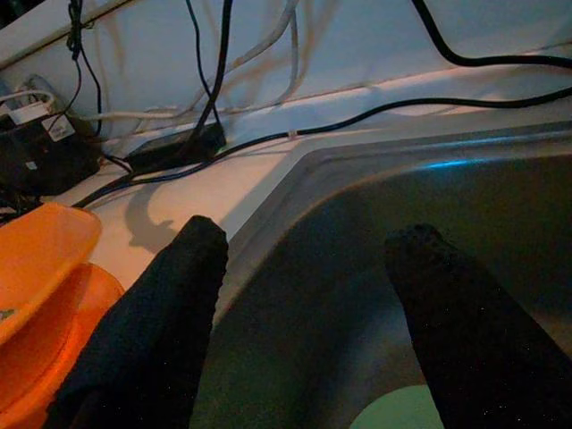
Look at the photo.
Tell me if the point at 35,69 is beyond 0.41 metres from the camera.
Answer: yep
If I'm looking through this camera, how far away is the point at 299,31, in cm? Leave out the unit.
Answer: 35.7
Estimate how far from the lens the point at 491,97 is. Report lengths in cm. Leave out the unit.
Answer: 30.8
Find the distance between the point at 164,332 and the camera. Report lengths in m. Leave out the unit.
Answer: 0.062
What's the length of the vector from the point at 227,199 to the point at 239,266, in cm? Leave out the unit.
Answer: 11.2
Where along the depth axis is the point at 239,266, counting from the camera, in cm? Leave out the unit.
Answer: 24.0
